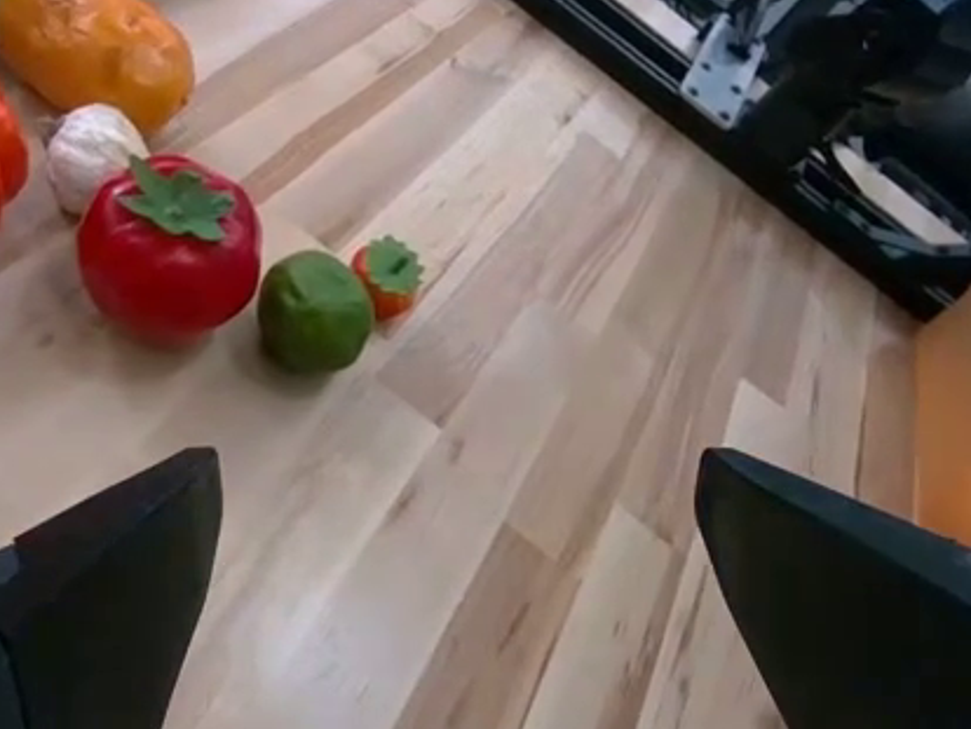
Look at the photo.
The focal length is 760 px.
Input: Taking x to grow rightward, would the offset dx = x_centre - x_object for the orange pumpkin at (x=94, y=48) be positive or negative?
A) negative
B) positive
Output: B)
Input: To back away from the orange pumpkin, should the gripper move toward the left or right side of the image?
A) left
B) right
Output: B)
